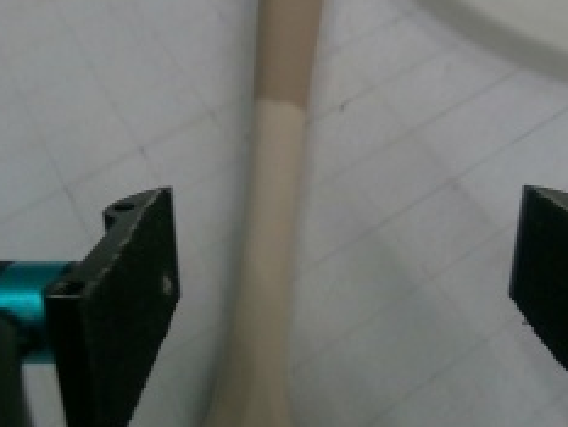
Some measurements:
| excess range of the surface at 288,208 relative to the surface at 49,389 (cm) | 3 |
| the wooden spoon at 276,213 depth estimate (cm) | 15 |
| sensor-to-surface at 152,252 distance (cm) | 9 |
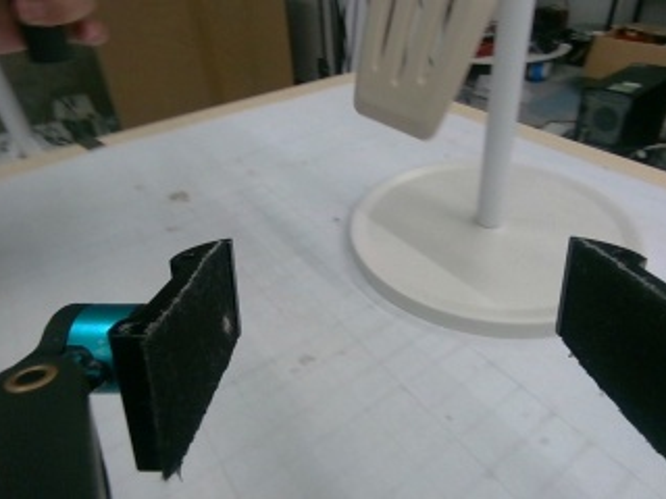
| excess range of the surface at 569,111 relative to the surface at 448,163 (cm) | 183 |
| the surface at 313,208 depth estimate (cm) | 39 |
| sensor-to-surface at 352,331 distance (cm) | 27 |
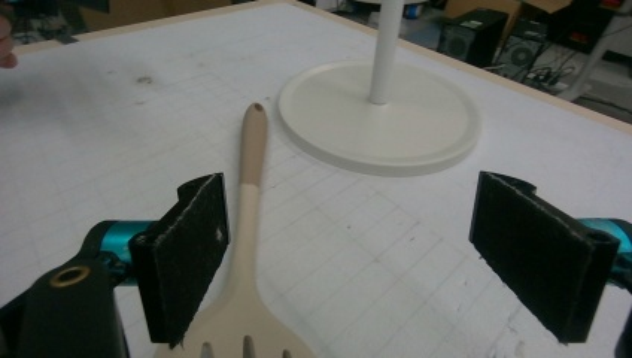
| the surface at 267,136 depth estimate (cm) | 30 |
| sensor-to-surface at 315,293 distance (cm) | 19 |
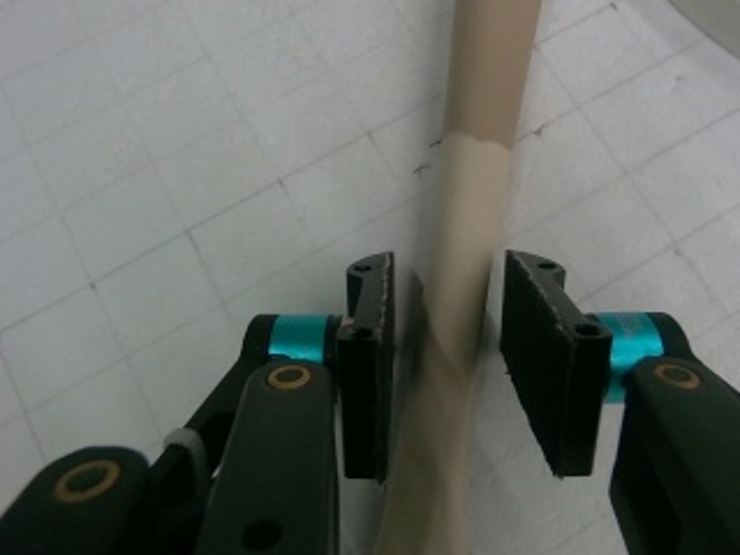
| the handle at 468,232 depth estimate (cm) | 9 |
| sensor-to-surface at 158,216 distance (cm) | 12 |
